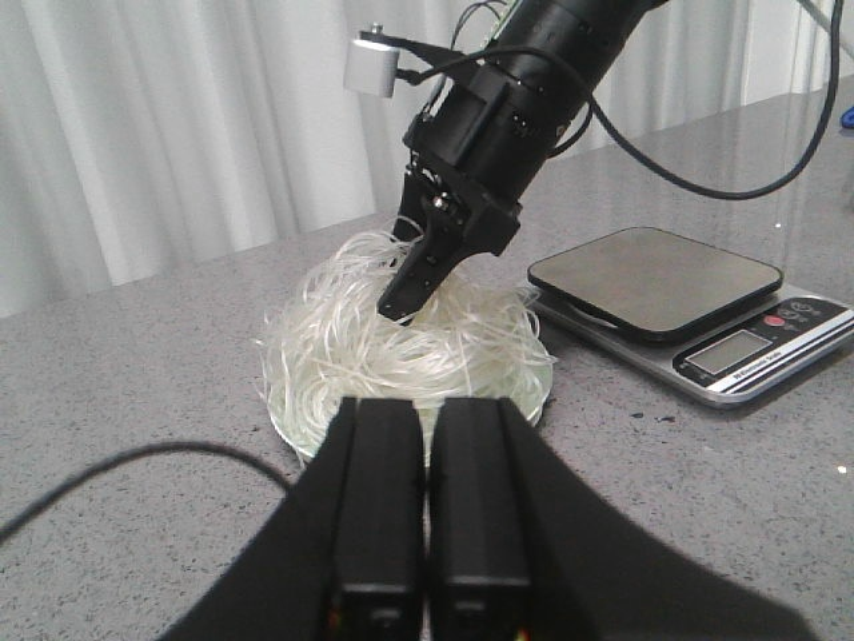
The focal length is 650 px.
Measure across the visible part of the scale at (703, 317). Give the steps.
True size ~ 19.0 cm
Edge pixels: (574, 249), (802, 368)
Size in the image = sqrt((802 - 574)**2 + (368 - 249)**2) = 257 px
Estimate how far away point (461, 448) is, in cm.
10.0
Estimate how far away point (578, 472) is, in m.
0.360
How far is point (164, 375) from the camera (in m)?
0.519
